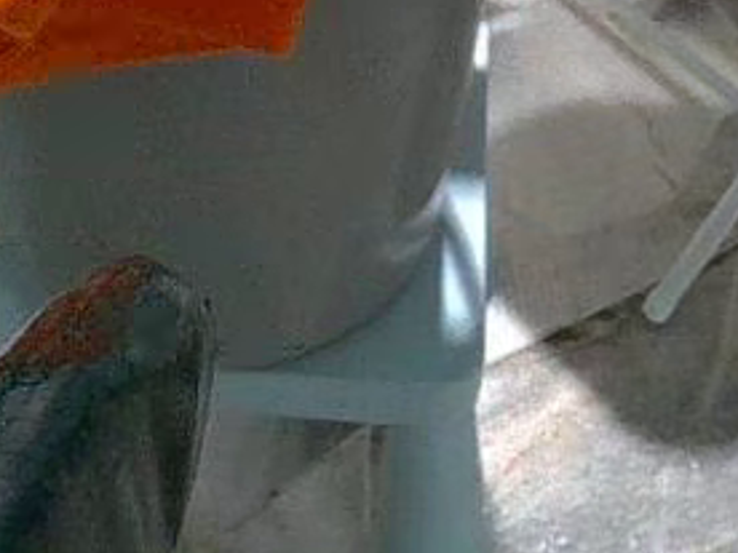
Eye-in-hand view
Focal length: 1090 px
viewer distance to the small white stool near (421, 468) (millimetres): 646
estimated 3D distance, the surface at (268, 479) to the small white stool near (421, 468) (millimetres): 224
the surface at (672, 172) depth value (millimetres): 999
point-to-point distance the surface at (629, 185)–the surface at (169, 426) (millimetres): 942
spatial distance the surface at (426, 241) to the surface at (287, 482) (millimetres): 323
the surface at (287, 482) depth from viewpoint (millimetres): 838
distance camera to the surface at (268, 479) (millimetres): 838
